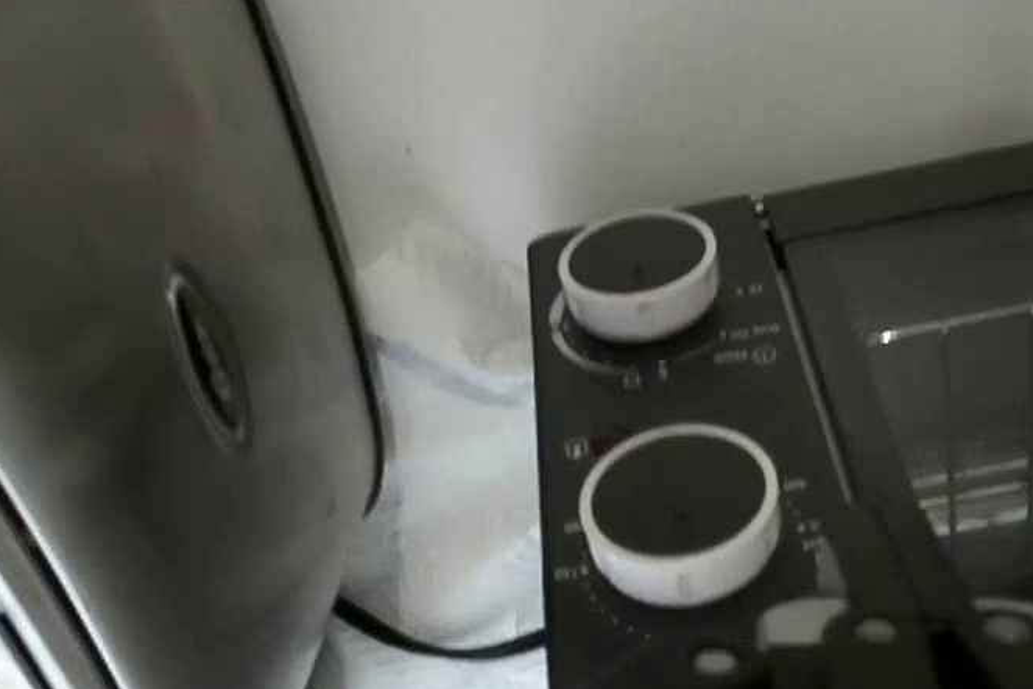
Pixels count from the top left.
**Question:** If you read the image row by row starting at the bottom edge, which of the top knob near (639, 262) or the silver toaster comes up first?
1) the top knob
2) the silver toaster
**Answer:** 2

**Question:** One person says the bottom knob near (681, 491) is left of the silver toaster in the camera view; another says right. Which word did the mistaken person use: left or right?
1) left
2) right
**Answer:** 1

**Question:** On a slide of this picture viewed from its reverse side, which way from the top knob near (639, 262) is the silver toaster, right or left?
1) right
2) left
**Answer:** 1

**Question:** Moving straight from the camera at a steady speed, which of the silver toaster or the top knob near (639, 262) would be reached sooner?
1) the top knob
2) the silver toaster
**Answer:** 2

